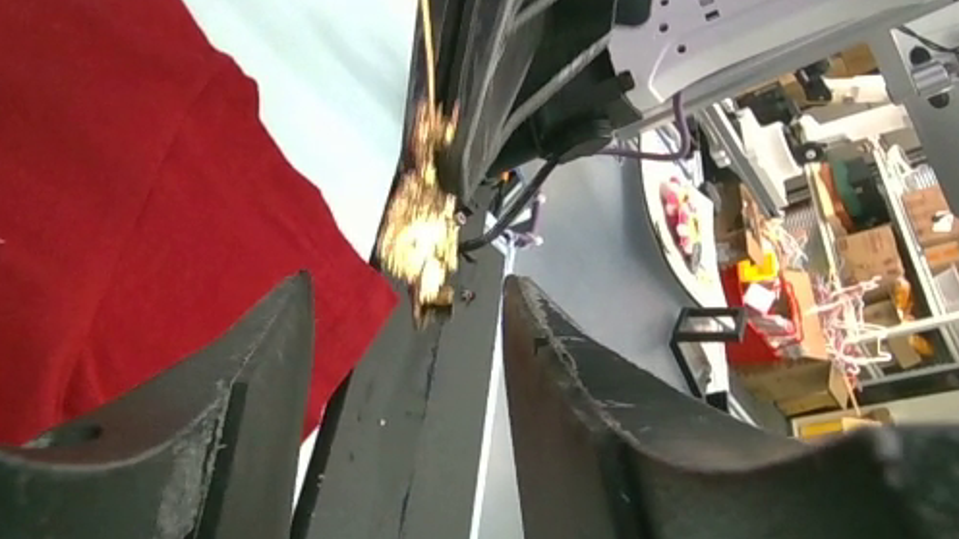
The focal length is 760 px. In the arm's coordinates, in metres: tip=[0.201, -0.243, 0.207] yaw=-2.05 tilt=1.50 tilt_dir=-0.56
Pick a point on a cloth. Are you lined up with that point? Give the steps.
Cloth: at (45, 198)
Spot straight below the gripper: (405, 294)
Gap right in the picture ≈ -0.007 m
Gap up in the picture ≈ 0.108 m
Picture right, in the arm's axes = (cos(yaw), sin(yaw)) = (cos(-2.05), sin(-2.05)) = (-0.461, -0.887)
Picture up, in the arm's axes = (-sin(yaw), cos(yaw)) = (0.887, -0.461)
Move = gap right × picture right + gap up × picture up = -0.007 × (-0.461, -0.887) + 0.108 × (0.887, -0.461) = (0.099, -0.044) m
New position = tip + move = (0.201, -0.243) + (0.099, -0.044) = (0.300, -0.287) m
Distance to move = √(0.099² + (-0.044)²) = 0.108 m
Lined up (within 0.02 m)? 0.108 ≥ 0.02, so no
